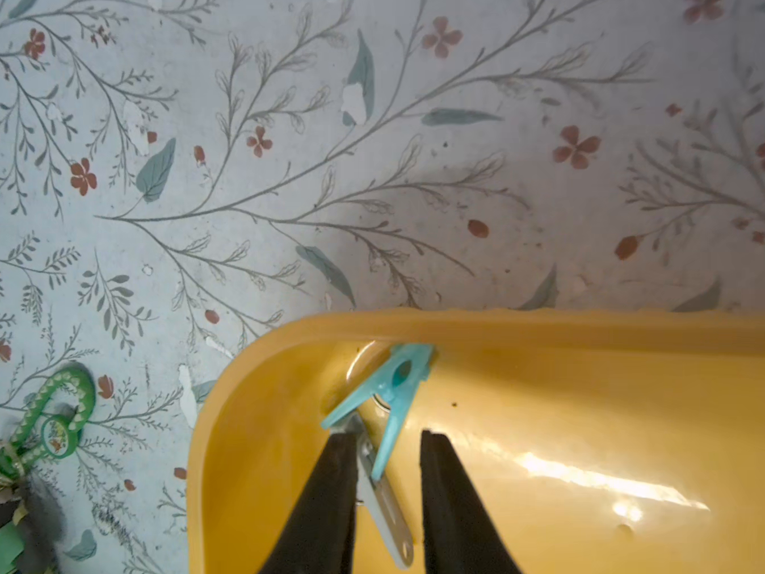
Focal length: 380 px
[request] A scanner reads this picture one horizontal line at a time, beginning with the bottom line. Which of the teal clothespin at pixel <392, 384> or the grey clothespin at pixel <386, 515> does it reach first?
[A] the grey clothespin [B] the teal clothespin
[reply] A
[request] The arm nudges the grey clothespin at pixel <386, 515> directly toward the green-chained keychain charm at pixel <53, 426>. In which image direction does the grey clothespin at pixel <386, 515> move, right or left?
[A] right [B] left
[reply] B
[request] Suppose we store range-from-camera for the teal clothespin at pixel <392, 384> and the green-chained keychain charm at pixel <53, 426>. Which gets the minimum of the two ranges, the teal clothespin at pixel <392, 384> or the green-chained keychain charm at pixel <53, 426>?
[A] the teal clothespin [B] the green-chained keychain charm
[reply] A
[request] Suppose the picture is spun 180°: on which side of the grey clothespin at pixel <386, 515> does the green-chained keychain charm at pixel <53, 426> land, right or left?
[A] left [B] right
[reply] B
